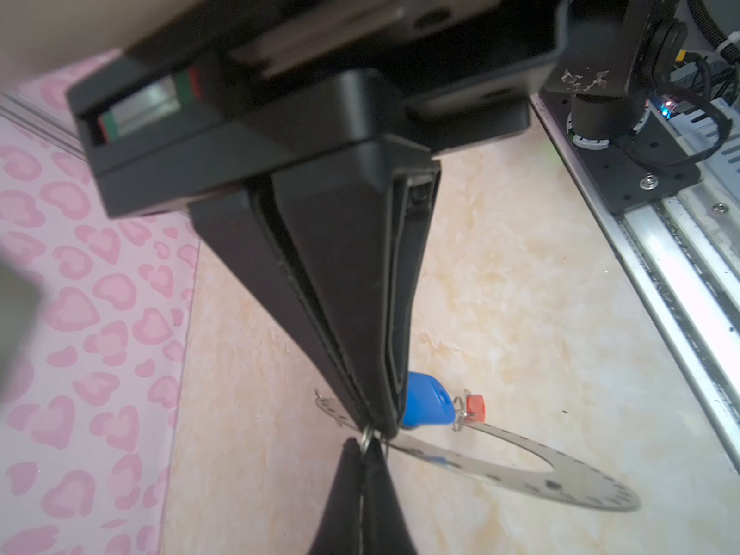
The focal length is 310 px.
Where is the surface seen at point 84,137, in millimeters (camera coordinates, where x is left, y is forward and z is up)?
(63, 67, 29)

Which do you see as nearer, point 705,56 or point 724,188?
point 724,188

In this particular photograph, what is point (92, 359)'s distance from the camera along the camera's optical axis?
0.517m

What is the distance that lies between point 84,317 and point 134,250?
16.1 cm

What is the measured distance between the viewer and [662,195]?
0.989ft

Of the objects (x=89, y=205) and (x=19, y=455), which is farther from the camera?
(x=89, y=205)

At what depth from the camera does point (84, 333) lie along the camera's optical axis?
1.701ft

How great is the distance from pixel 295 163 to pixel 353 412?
67 mm

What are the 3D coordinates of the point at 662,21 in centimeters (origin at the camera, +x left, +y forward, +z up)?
(-21.0, 23.1, 17.2)

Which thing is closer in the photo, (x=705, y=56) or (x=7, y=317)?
(x=705, y=56)

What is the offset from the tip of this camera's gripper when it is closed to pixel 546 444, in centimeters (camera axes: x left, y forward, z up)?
(-16.5, 19.5, -9.2)

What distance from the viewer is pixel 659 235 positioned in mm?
300

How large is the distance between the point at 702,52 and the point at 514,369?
35.3cm

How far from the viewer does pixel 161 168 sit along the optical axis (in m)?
0.061

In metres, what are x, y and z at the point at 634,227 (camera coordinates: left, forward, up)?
(-0.257, 0.311, 0.045)

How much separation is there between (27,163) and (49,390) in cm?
37.4

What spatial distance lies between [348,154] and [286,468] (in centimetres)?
46.4

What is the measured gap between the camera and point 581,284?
319mm

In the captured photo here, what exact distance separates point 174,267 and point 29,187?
26.2 centimetres

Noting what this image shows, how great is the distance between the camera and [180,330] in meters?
0.665

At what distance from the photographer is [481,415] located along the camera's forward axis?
0.318 meters

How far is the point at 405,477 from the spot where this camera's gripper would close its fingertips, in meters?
0.293

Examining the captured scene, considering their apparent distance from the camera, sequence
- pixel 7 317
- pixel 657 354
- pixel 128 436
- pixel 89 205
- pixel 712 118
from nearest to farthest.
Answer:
1. pixel 657 354
2. pixel 712 118
3. pixel 7 317
4. pixel 128 436
5. pixel 89 205

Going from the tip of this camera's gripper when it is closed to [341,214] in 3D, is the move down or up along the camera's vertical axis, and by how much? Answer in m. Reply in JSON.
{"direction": "up", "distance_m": 0.061}

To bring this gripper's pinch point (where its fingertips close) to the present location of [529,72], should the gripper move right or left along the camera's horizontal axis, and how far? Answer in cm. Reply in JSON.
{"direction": "right", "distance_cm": 3.3}

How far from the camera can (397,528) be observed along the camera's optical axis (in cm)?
6.2

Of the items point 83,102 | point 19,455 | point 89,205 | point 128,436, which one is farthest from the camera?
point 89,205
